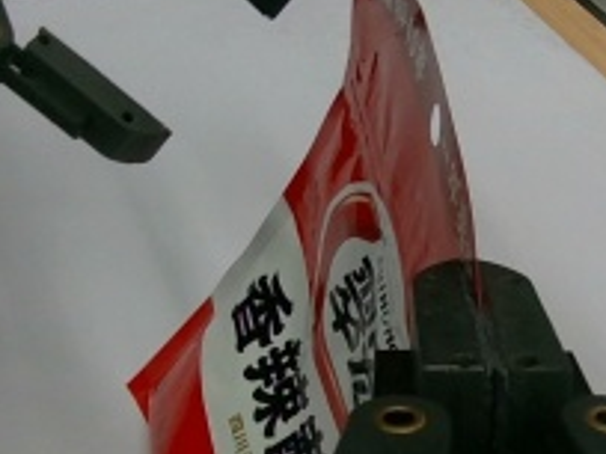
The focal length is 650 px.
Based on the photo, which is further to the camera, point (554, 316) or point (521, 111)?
point (521, 111)

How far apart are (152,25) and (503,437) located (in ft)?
1.513

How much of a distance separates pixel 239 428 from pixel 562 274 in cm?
22.2

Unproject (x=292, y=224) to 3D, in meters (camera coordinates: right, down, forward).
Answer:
(-0.003, -0.001, 0.222)

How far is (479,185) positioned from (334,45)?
163 mm

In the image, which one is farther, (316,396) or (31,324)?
(31,324)

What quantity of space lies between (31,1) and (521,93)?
0.351 meters

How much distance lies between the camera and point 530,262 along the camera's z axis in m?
0.360

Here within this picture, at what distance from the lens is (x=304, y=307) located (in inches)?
8.15

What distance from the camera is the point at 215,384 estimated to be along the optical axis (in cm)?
23.5

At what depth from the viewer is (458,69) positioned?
1.575ft

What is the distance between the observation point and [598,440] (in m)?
0.061

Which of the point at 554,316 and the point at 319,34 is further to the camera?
the point at 319,34

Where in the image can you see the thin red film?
(286, 348)

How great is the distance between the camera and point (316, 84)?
456mm

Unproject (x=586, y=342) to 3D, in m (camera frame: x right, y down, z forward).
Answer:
(0.151, 0.062, 0.324)

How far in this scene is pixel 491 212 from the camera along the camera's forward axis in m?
0.386

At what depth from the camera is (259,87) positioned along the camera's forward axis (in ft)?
1.470
